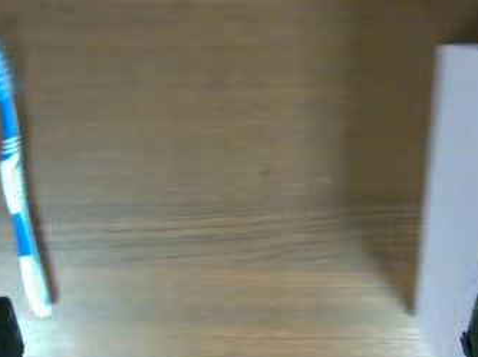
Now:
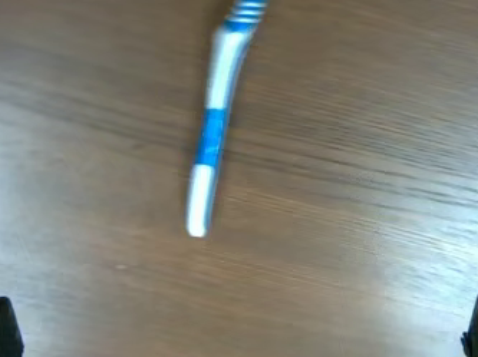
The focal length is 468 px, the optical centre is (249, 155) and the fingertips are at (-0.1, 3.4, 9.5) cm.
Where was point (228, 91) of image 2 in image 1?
[22, 199]
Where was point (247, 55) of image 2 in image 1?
[22, 172]
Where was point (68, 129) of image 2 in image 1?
out of view
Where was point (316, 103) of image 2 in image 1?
[87, 193]
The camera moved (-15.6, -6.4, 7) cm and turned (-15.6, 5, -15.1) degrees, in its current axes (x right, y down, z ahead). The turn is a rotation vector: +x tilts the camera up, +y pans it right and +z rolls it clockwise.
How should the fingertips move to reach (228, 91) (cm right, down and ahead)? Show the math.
Match in image 1: (22, 199)
Lens distortion: small
Without the rotation = (22, 199) rotated by (15.6, -5, 15.1) degrees = (-25, -1)
Disparity in x = -25 − 228 = -253 px
Pixels from centre = -25 − 249 = -274 px
Depth = (focal length × move right − pixels from centre × move ahead) / disparity = (468 × (-15.6) − (-274) × 7) / (-253) = (-7300.8 − (-1918)) / (-253) = -5382.8 / (-253) = 21.3 cm
Right of the camera = (x − centre x) × depth / focal length = (228 − 249) × 21.3 / 468 = -1.0 cm
Down from the camera = (y − centre y) × depth / focal length = (91 − 155) × 21.3 / 468 = -2.9 cm
From the fingertips = (right, down, depth) − fingertips = (-1.0, -2.9, 21.3) − (-0.1, 3.4, 9.5) = (-0.9, -6.3, 11.8) cm
Between the fingers? no
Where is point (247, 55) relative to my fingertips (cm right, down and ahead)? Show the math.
Match in image 1: (22, 172)
Lens distortion: small
Without the rotation = (22, 172) rotated by (15.6, -5, 15.1) degrees = (-21, -31)
Disparity in x = -21 − 247 = -268 px
Pixels from centre = -21 − 249 = -270 px
Depth = (focal length × move right − pixels from centre × move ahead) / disparity = (468 × (-15.6) − (-270) × 7) / (-268) = (-7300.8 − (-1890)) / (-268) = -5410.8 / (-268) = 20.2 cm
Right of the camera = (x − centre x) × depth / focal length = (247 − 249) × 20.2 / 468 = -0.1 cm
Down from the camera = (y − centre y) × depth / focal length = (55 − 155) × 20.2 / 468 = -4.3 cm
From the fingertips = (right, down, depth) − fingertips = (-0.1, -4.3, 20.2) − (-0.1, 3.4, 9.5) = (0.0, -7.7, 10.7) cm
Between the fingers? no
